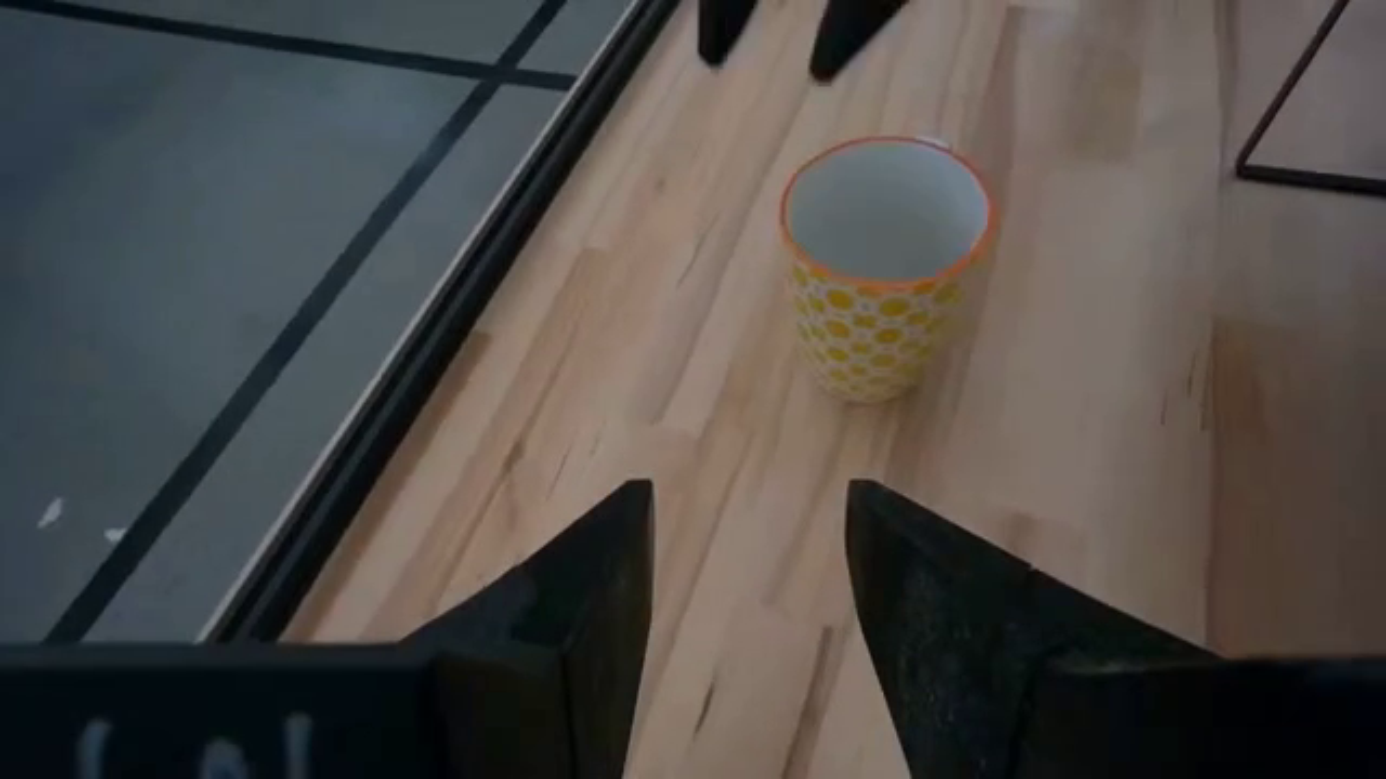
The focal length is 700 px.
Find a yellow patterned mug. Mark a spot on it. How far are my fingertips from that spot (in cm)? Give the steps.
Where the fingertips would meet: pixel (763, 519), depth ~ 11.0 cm
Yellow patterned mug: pixel (888, 219), depth ~ 32.3 cm
Forward = object depth - fingertip depth = 32.3 - 11.0 = 21.3 cm
Right of the fingertips ~ 7.8 cm
Down from the fingertips ~ -10.1 cm
Distance = sqrt(forward**2 + right**2 + down**2) = sqrt(21.3**2 + 7.8**2 + (-10.1)**2) = 24.8 cm
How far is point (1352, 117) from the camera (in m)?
0.411
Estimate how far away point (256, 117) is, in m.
2.026
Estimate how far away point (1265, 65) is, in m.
0.444
